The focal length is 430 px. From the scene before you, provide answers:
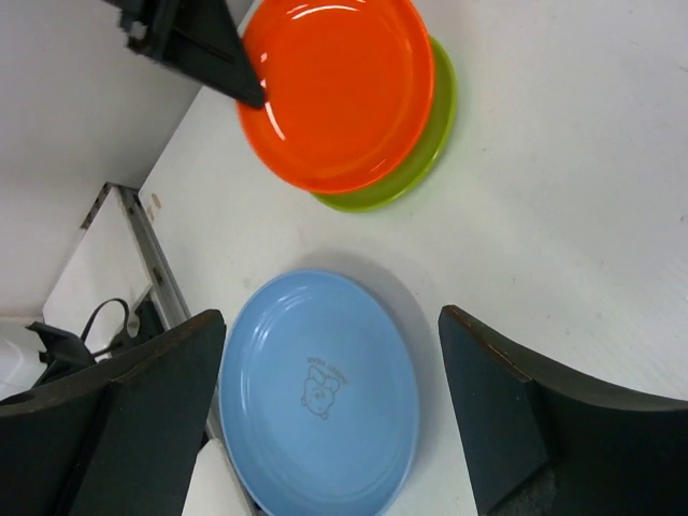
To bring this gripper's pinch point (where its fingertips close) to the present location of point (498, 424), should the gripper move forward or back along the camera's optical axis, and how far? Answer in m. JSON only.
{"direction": "back", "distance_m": 0.057}

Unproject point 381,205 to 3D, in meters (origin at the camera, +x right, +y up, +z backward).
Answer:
(0.026, 0.041, -0.316)

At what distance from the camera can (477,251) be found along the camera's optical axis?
287 mm

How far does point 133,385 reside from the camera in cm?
8.7

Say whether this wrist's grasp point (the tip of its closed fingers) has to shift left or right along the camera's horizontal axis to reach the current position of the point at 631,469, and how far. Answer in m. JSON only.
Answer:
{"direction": "right", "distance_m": 0.041}

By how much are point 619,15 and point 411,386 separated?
26.2 cm

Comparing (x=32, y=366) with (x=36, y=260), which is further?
(x=36, y=260)

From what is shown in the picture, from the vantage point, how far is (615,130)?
24.7 cm

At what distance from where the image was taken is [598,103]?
253 mm

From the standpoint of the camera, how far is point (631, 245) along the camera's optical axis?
0.236 metres

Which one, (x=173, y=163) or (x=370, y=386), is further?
(x=173, y=163)

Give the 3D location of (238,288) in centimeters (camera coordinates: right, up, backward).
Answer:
(-10.8, -2.7, -42.4)

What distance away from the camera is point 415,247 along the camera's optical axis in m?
0.314

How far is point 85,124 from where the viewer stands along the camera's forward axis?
54.9cm

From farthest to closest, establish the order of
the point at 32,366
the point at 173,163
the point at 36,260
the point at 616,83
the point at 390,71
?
the point at 36,260 → the point at 173,163 → the point at 32,366 → the point at 390,71 → the point at 616,83

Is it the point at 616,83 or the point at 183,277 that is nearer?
the point at 616,83

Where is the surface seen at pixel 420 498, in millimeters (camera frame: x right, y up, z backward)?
(51, -163, -289)

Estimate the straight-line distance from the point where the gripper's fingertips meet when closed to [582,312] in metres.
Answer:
0.173

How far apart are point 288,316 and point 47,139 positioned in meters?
0.424

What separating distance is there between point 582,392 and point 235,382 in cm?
35.0

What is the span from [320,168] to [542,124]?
0.508 ft

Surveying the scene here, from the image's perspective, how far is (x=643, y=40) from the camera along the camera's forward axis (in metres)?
0.244

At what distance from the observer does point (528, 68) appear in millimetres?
281

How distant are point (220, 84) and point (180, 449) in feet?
0.849

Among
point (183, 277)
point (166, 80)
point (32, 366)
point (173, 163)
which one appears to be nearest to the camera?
point (32, 366)

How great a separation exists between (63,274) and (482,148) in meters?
0.670

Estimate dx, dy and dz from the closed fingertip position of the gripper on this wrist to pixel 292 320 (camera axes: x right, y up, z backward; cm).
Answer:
(-4.0, -3.2, -21.6)
